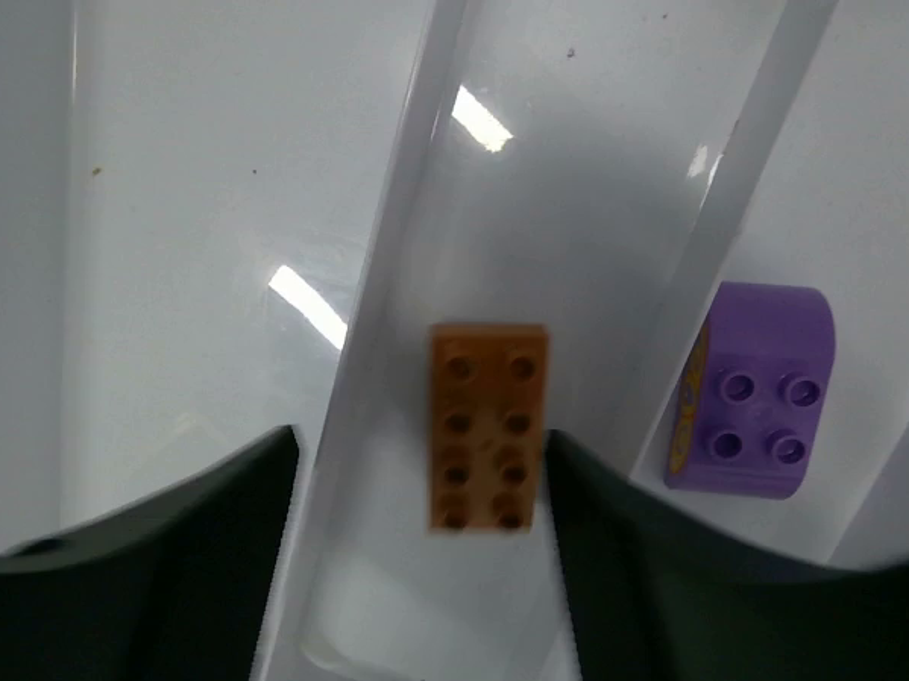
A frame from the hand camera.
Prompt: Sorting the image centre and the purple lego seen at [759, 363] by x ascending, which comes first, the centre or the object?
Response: the centre

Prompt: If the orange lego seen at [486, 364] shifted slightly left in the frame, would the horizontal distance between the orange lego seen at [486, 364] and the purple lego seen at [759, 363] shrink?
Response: no

